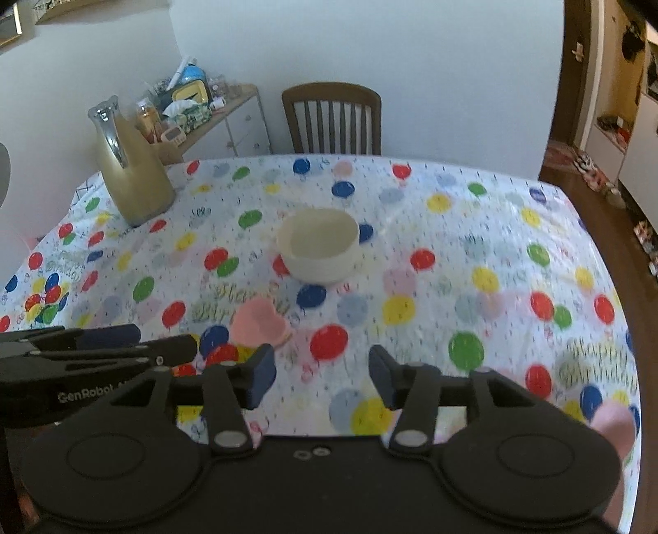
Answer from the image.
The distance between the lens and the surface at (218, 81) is 106.9 cm.
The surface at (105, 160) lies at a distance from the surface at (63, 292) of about 29.3 cm.
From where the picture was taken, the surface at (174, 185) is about 67.5 cm away.
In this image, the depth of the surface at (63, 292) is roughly 48.4 cm.
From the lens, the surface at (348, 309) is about 38.9 cm away.
